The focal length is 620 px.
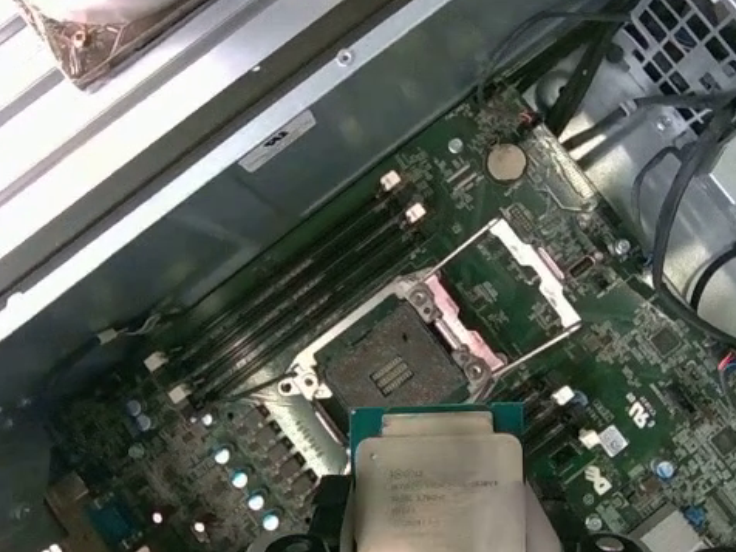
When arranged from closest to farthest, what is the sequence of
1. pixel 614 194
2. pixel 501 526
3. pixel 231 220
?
pixel 501 526, pixel 231 220, pixel 614 194

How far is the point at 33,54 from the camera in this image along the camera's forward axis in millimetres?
366

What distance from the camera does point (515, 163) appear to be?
12.25 inches

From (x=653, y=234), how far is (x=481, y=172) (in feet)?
0.327

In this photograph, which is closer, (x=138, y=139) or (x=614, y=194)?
(x=614, y=194)

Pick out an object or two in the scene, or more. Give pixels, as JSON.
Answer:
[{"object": "cpu cover", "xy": [535, 263]}]

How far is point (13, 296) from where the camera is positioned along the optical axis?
0.178m

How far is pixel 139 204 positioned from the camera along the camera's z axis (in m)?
0.176

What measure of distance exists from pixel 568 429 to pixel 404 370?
8.6 centimetres

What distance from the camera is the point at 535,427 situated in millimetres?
301

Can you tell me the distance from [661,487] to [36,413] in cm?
30.2

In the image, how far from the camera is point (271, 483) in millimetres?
317

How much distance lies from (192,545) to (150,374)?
3.50 inches

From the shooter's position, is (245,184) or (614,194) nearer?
(245,184)

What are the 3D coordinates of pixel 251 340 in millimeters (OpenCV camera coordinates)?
(-60, 33, 321)

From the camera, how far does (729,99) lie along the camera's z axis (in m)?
0.253

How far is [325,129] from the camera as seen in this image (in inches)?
9.18

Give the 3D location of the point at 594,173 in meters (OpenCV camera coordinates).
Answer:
(0.123, -0.056, 0.326)
